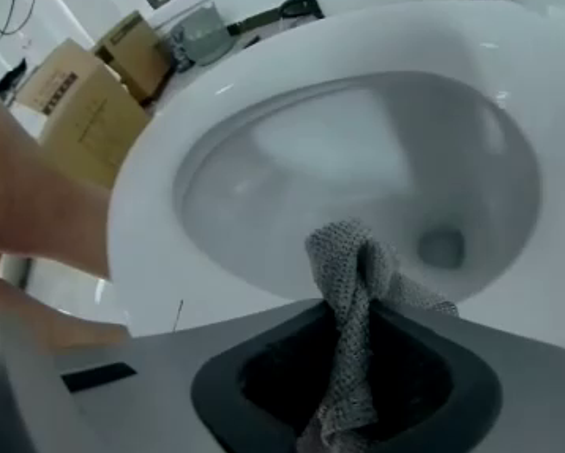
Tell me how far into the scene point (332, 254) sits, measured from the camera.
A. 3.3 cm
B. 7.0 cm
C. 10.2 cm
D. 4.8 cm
C.
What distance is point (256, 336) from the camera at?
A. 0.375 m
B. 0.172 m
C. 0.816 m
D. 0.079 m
D.
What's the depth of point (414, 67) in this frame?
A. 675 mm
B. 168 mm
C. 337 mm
B.
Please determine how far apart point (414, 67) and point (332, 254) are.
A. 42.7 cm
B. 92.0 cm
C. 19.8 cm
C.
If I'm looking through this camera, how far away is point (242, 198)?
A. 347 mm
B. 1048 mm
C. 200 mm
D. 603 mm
A.
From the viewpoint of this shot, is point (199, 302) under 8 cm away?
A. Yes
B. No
B.
